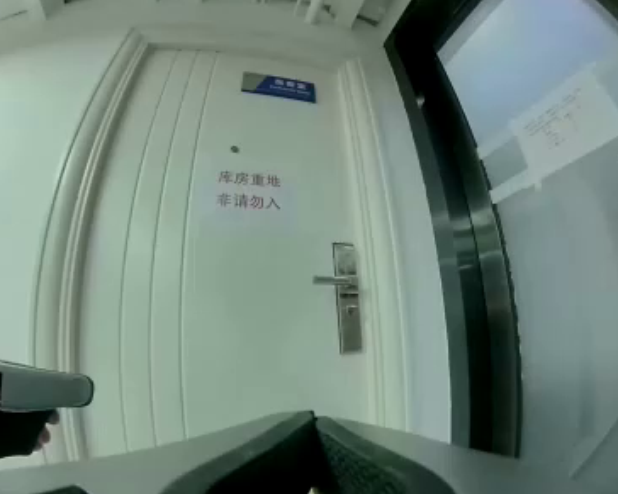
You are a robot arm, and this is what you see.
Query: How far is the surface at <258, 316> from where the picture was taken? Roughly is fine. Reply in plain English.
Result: It's roughly 26 inches from the lens.
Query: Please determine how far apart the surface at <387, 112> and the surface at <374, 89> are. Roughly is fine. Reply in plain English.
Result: I'd say 5 inches.
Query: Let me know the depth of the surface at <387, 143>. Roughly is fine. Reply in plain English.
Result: I'd estimate 37 inches.
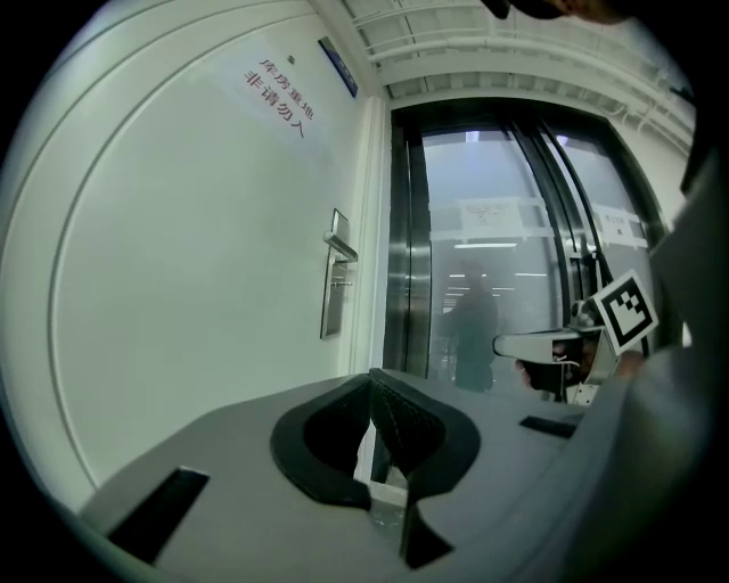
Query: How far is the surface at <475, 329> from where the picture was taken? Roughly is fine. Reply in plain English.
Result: It's roughly 27 inches from the lens.
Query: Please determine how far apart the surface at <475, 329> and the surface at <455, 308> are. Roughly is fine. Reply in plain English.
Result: I'd say 5 inches.
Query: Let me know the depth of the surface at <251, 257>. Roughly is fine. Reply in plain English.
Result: I'd estimate 9 inches.
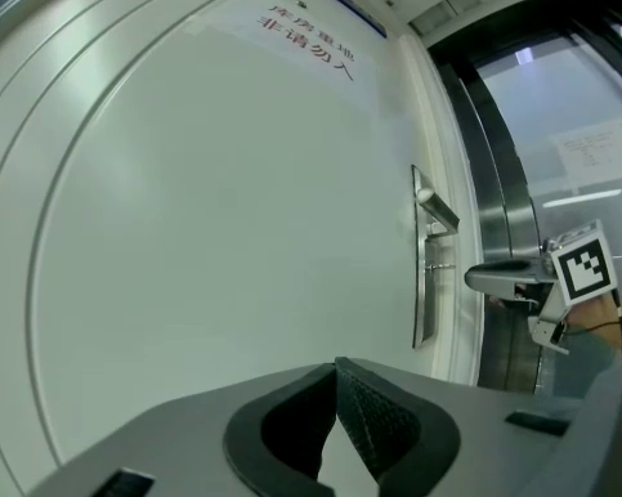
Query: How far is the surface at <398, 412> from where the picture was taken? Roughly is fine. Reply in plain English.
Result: It's roughly 2 inches from the lens.
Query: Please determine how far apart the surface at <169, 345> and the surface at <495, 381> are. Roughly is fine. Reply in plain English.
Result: I'd say 29 inches.
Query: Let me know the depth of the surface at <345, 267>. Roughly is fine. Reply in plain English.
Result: I'd estimate 8 inches.
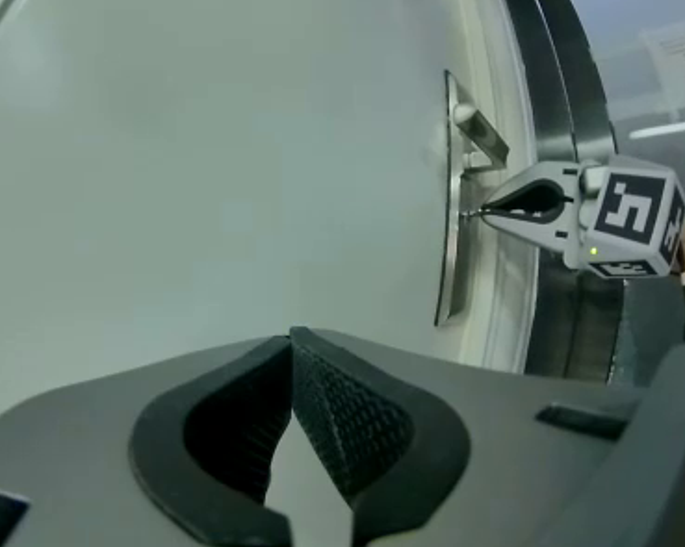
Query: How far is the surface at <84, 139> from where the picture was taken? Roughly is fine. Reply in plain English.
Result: It's roughly 4 inches from the lens.
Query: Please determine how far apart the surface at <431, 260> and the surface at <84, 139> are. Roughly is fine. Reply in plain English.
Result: I'd say 13 inches.
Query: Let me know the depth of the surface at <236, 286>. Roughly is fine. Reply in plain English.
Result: I'd estimate 7 inches.
